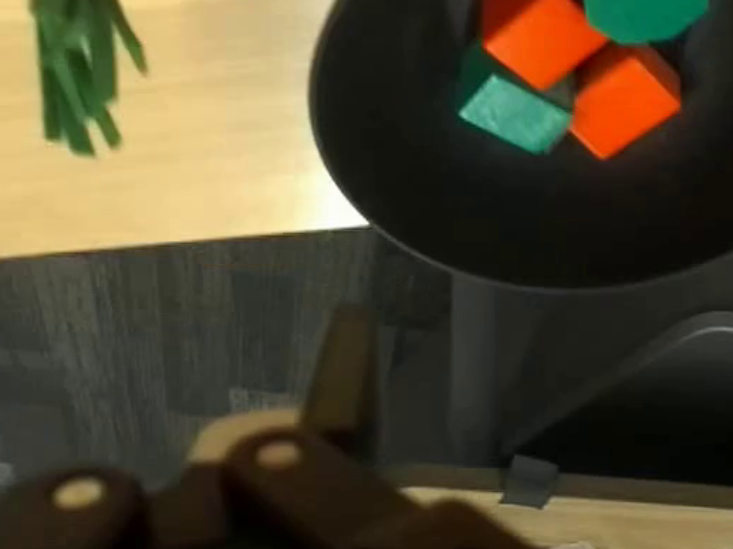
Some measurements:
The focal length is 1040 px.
<question>I'd like to know which is nearer the camera: point (516, 387) or point (536, 468). Answer in a sentence.</question>
<answer>It's point (536, 468).</answer>
<question>What's the camera depth reading for point (364, 2)? Tell me briefly.</question>
<answer>Estimated at 0.3m.</answer>
<question>distance from camera to point (705, 441)? Answer in a sentence.</question>
<answer>It's 1.4m away.</answer>
<question>Depth-wise, point (20, 453) or point (110, 257): which comes first? Answer in a sentence.</question>
<answer>The closer one is point (110, 257).</answer>
<question>Give me the range from the camera to point (259, 312). Answer in a sentence.</question>
<answer>It's roughly 2.0m from the lens.</answer>
